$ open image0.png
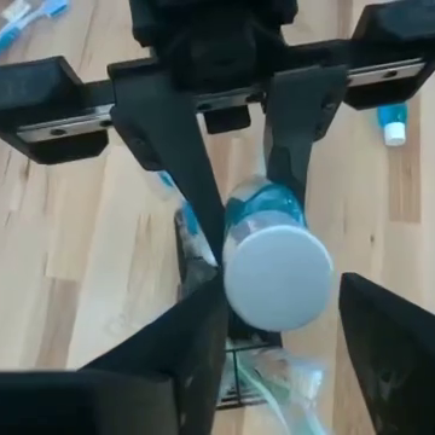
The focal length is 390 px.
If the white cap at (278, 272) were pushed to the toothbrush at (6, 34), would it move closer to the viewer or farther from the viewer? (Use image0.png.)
Farther.
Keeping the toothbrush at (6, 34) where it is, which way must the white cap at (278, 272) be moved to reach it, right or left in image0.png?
Left.
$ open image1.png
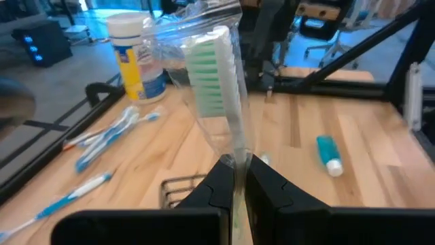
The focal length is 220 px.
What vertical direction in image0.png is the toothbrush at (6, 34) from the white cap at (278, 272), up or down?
Up.
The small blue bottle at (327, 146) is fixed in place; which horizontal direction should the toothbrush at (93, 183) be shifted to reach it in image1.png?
Right.
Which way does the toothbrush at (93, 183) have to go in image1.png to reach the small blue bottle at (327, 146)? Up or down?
Up.
